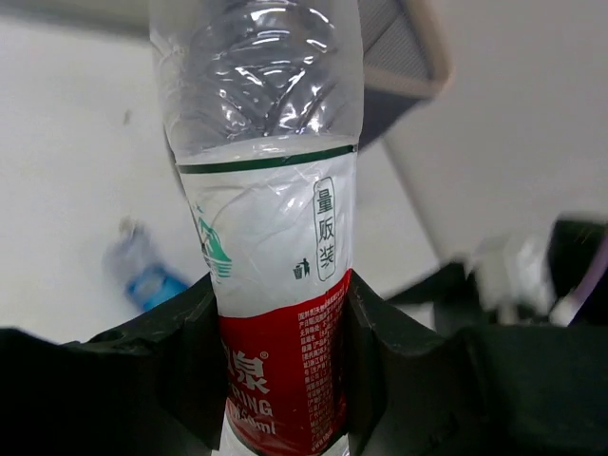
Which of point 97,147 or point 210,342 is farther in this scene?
point 97,147

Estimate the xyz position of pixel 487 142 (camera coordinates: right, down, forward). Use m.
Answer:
(0.332, -0.162, 0.669)

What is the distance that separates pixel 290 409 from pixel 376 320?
4.0 centimetres

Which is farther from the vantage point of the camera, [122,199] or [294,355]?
[122,199]

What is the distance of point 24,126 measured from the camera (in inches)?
17.50

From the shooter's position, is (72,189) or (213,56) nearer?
(213,56)

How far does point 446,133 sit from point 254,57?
0.712 meters

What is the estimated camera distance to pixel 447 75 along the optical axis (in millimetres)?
405

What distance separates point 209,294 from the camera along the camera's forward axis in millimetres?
107

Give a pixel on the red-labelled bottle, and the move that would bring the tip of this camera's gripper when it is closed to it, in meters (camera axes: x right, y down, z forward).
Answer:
(276,237), offset (-0.001, -0.015, -0.058)

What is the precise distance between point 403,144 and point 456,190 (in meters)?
0.161

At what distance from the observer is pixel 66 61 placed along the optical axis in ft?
1.687

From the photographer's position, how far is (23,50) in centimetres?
48.6

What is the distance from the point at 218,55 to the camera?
0.098 metres

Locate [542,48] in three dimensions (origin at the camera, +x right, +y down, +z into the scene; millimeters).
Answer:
(379, -290, 585)

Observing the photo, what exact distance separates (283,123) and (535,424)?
85 mm

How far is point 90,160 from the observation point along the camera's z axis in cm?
47.1

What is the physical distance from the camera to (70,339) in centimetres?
37.9
